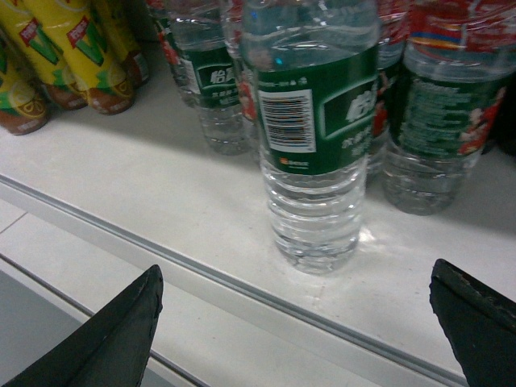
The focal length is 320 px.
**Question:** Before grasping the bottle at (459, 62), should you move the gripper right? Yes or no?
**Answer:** Yes.

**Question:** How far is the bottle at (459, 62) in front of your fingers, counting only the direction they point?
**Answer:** 11.3 cm.

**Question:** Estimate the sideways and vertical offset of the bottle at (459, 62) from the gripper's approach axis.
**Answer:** Right: 9.5 cm; up: 4.9 cm.

